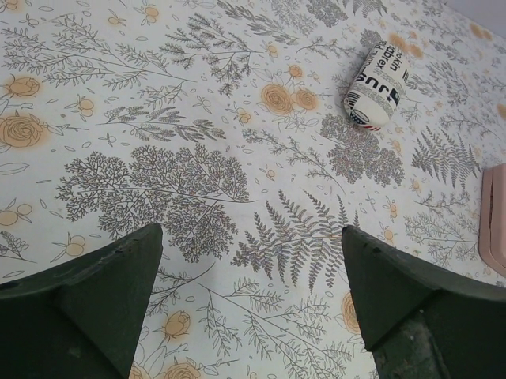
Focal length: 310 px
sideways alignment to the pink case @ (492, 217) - 0.328 metres right
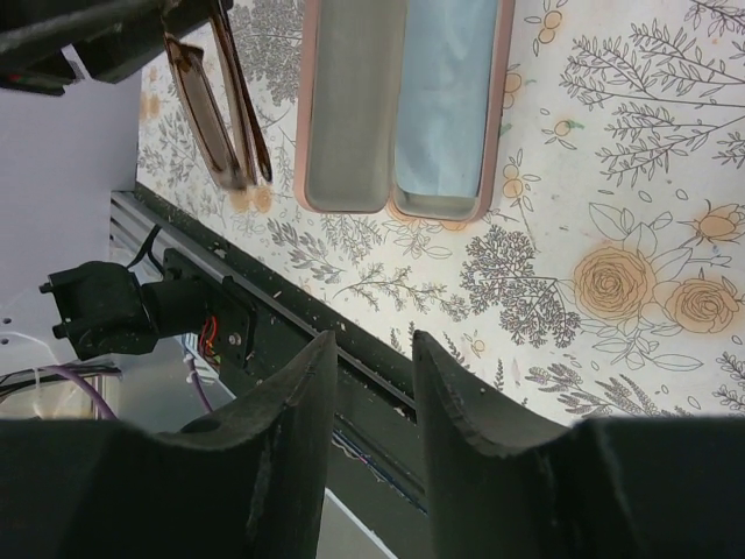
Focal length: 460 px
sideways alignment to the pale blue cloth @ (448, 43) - 0.048 metres right
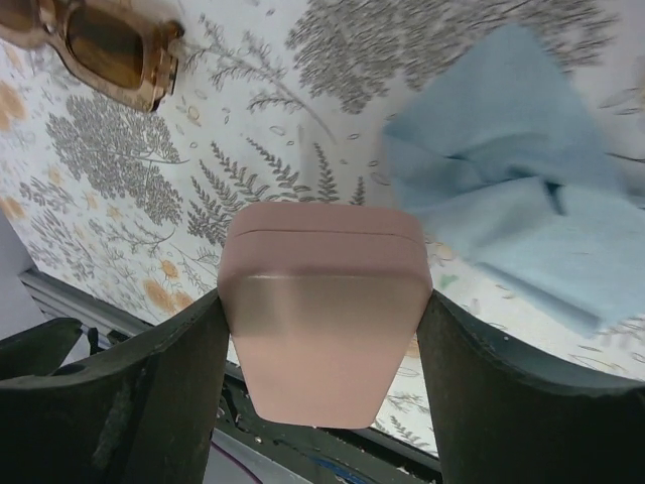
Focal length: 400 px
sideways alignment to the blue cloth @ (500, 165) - 0.072 metres right
